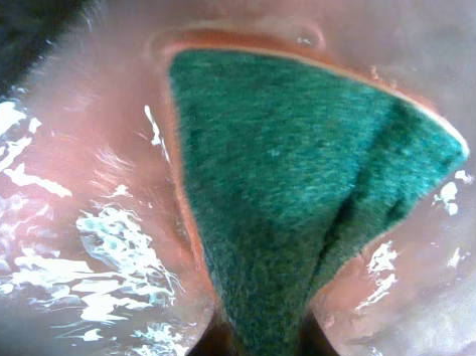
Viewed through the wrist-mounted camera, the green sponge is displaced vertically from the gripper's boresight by forty-two millimetres up.
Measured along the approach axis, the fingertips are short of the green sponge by five millimetres.
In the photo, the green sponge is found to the right of the gripper.
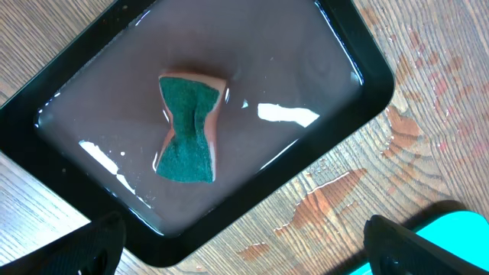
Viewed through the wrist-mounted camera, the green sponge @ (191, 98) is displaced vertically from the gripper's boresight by thirteen millimetres up.
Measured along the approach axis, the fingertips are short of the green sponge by one hundred twenty-five millimetres.
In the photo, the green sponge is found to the left of the gripper.
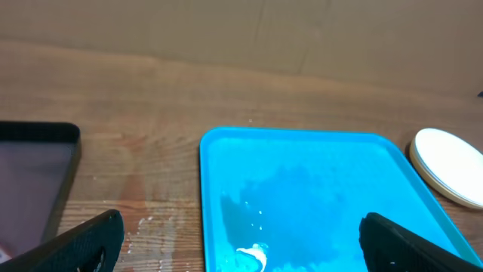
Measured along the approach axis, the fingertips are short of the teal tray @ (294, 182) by two hundred sixty-seven millimetres.
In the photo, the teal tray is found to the right of the gripper.
